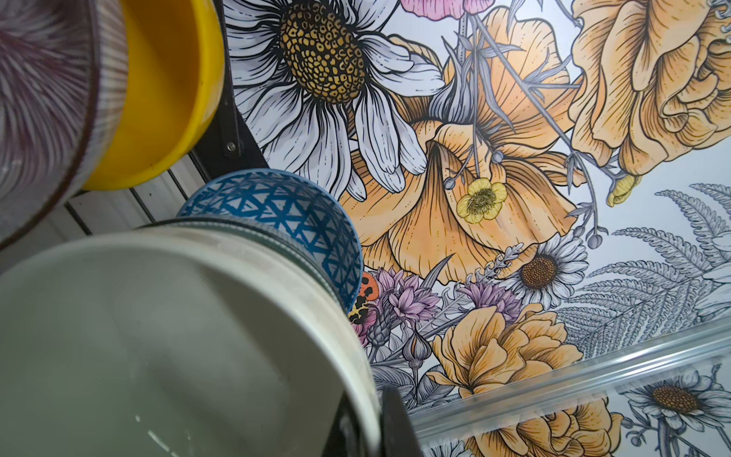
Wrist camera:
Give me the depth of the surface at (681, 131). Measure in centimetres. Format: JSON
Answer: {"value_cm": 37.5}
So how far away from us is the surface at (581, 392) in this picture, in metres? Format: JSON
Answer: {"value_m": 0.502}
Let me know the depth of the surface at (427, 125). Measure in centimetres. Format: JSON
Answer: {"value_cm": 36.9}
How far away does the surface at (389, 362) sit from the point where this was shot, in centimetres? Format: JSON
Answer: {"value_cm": 51.8}
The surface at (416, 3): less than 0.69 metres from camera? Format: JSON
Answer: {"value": true}
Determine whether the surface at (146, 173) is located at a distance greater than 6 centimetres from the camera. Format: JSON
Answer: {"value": true}
